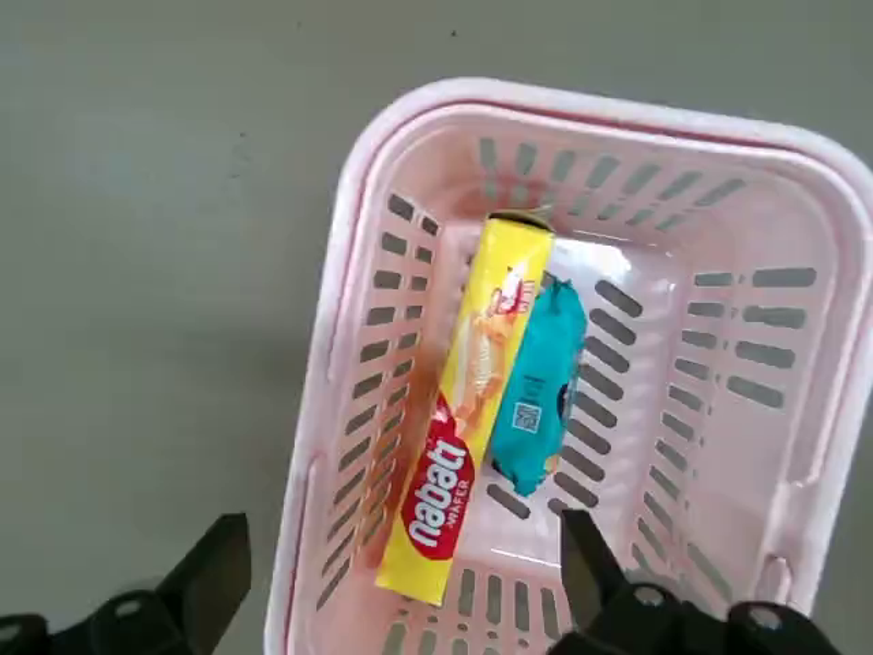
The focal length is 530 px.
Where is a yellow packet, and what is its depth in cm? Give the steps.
Position in the image: (510, 259)
Edges: (406, 596), (525, 213)
Size in pixels = √((525 - 406)² + (596 - 213)²) = 401 px
Physical size ≈ 20.1 cm
Distance = focal length × physical size / size in pixels = 530 × 20.1 / 401 = 26.6 cm
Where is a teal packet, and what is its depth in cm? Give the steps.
Position in the image: (532, 416)
Edges: (513, 482), (572, 289)
Size in pixels = √((572 - 513)² + (482 - 289)²) = 202 px
Physical size ≈ 11.6 cm
Distance = focal length × physical size / size in pixels = 530 × 11.6 / 202 = 30.4 cm
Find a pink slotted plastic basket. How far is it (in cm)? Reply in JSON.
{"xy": [714, 249], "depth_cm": 27.8}
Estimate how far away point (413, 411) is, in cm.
34.7
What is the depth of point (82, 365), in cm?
37.9
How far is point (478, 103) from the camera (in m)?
0.19
